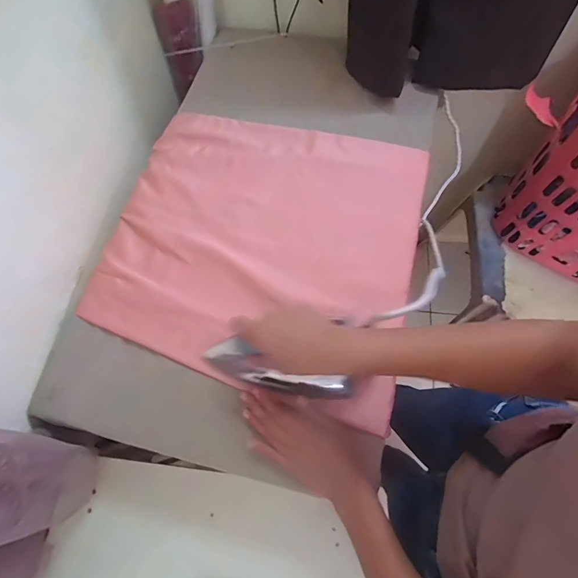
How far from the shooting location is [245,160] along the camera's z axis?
24.25 inches

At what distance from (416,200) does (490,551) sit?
0.474 m

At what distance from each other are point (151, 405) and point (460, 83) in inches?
29.67

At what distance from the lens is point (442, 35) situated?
588 mm

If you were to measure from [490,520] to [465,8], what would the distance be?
673 mm

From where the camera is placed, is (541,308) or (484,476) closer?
(484,476)

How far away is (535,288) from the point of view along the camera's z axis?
91.7 cm

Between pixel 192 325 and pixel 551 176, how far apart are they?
0.794 meters

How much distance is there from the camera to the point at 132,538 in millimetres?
610

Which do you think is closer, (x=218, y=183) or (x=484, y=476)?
(x=484, y=476)

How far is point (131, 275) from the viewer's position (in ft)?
1.775

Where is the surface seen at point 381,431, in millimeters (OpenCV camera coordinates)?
(120, 185, 456)

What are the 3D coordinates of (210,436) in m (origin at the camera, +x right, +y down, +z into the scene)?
(-0.099, 0.187, 0.444)

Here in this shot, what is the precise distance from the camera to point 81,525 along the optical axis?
1.811 ft

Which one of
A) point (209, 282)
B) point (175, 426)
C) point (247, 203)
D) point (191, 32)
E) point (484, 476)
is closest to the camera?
point (484, 476)

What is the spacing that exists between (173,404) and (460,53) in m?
0.721

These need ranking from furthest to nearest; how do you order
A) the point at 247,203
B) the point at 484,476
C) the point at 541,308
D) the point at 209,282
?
1. the point at 541,308
2. the point at 247,203
3. the point at 209,282
4. the point at 484,476

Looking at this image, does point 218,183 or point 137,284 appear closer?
point 137,284

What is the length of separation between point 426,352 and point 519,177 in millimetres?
753

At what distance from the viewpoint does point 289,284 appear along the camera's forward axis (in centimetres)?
53.0

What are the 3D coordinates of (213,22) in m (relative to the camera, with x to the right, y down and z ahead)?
(-0.158, -0.558, 0.735)

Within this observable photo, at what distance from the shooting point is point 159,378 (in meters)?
0.472

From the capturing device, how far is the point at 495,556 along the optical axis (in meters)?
0.279
